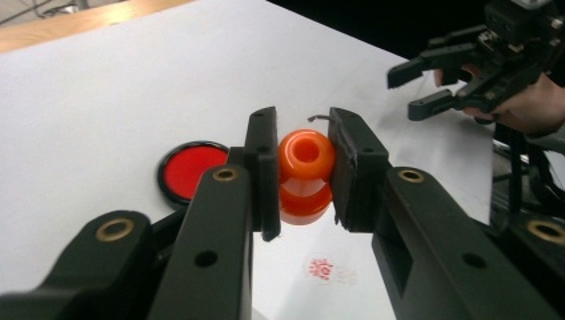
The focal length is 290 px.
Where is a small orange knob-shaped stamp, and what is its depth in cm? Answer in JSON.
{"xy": [307, 154], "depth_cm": 10.5}
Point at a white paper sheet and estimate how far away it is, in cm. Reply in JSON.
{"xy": [148, 84], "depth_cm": 31.0}
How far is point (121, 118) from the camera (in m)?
0.269
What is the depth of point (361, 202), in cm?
8.5
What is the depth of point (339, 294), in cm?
19.4
